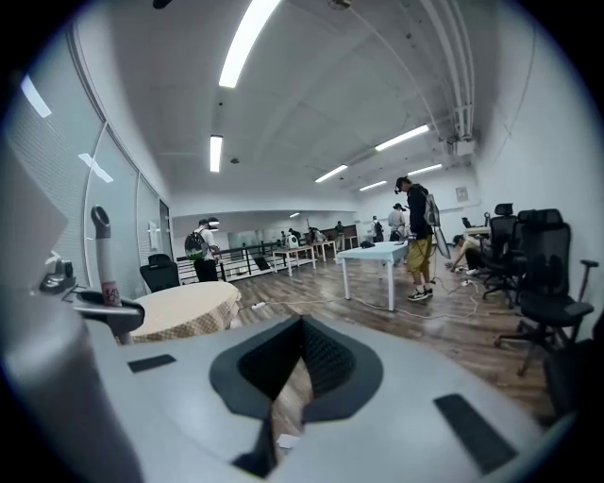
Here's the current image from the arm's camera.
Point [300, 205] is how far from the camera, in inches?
Roughly 204.2 inches from the viewpoint.

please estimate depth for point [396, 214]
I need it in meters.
Its depth is about 3.346 meters.

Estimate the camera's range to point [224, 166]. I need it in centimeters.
That's 366.5 centimeters.

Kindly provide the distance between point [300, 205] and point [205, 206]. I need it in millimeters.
The distance is about 3189 millimeters.

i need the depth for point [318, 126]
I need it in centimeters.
The depth is 281.6 centimeters.

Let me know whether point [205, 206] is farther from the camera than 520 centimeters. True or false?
false

